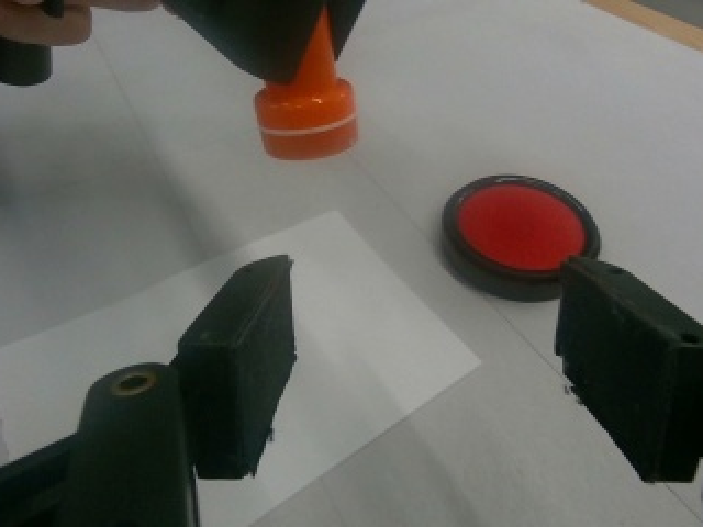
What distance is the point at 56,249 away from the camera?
0.722ft

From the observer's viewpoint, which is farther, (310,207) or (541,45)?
(541,45)

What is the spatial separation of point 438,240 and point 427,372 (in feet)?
0.224

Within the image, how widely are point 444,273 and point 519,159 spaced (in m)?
0.097

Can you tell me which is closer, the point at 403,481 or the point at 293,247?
the point at 403,481

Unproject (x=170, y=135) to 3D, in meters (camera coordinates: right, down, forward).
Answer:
(-0.102, -0.073, 0.278)

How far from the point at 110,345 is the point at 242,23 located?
5.33 inches

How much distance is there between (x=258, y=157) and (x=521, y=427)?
0.617ft

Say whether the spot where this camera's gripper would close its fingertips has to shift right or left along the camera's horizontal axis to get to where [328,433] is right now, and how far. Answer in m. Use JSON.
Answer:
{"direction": "left", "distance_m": 0.024}

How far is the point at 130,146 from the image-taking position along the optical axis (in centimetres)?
27.2

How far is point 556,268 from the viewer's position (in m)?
0.188

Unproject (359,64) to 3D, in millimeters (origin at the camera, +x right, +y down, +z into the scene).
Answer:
(6, -139, 333)

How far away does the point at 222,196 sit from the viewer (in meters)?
0.241

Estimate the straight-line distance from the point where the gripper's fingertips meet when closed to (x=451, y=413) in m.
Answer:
0.070

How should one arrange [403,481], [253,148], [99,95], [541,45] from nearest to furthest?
[403,481], [253,148], [99,95], [541,45]

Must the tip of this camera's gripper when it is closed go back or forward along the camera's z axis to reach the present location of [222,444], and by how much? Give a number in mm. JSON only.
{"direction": "back", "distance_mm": 42}

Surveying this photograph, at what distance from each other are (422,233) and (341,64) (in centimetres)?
17.3

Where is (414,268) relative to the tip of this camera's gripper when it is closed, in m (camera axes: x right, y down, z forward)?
(0.011, -0.004, 0.095)

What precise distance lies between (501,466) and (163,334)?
0.131 metres

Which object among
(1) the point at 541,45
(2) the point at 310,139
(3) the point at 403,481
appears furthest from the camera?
(1) the point at 541,45

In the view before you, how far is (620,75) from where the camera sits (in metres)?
0.319

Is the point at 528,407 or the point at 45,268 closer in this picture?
the point at 528,407

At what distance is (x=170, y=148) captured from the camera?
269mm

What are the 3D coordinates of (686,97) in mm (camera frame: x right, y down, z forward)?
(221, -109, 298)

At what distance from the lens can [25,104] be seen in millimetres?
300

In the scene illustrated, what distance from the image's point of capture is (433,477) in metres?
0.149

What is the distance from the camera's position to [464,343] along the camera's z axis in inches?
7.10
